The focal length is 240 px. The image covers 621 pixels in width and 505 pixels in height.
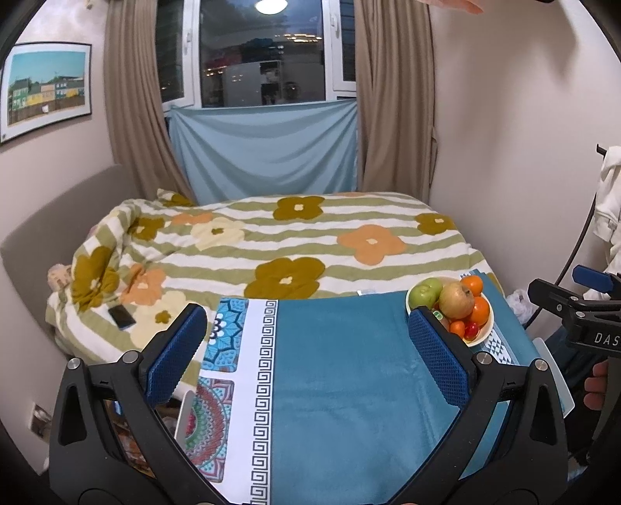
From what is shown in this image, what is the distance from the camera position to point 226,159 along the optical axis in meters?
1.51

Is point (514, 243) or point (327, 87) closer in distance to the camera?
point (514, 243)

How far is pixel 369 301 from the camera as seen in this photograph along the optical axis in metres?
0.48

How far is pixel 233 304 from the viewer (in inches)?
18.98

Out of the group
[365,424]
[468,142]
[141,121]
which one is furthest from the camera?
[141,121]

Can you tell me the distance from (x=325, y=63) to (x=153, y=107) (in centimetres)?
115.4

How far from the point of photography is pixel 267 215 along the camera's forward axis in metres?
1.24

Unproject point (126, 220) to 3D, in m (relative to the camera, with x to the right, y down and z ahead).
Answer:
(-0.834, -0.081, 0.861)

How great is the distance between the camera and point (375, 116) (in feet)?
4.22

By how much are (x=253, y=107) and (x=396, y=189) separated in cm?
113.7

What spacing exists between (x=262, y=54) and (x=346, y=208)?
1.17m

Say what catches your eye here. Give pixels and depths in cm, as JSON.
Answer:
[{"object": "bowl", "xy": [480, 339], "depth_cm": 32.0}, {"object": "white plate", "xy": [183, 415], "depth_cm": 23.6}]

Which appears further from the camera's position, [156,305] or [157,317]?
[156,305]

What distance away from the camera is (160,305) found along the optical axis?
70.3 cm

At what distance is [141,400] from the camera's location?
0.04 metres

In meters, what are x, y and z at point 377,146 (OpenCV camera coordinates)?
(0.439, -0.588, 1.411)

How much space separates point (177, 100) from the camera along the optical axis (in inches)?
49.34

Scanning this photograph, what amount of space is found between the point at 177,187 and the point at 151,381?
1752 millimetres
